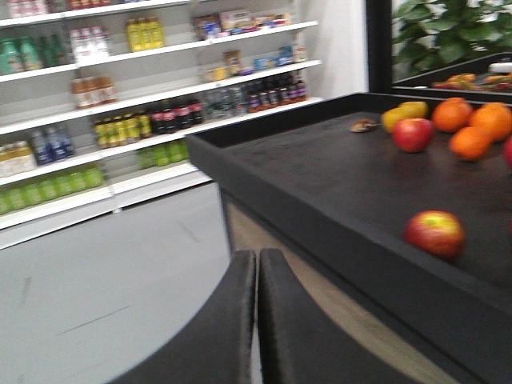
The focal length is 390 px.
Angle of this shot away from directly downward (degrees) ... 67 degrees
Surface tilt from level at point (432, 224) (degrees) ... 22 degrees
